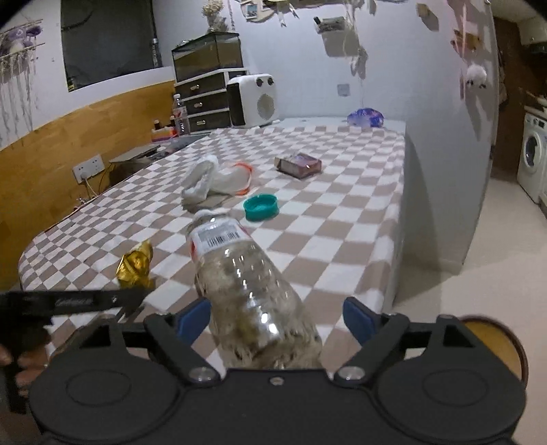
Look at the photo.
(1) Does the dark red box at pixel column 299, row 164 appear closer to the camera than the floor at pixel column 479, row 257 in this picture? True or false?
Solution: true
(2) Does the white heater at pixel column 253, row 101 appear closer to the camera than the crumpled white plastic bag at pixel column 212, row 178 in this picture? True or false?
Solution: false
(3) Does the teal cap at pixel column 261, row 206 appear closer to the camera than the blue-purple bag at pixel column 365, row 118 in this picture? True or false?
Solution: true
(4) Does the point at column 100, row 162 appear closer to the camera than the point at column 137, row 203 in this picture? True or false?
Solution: false
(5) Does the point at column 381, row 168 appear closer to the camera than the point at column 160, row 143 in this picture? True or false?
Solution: true
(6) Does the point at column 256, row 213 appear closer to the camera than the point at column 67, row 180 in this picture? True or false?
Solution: true
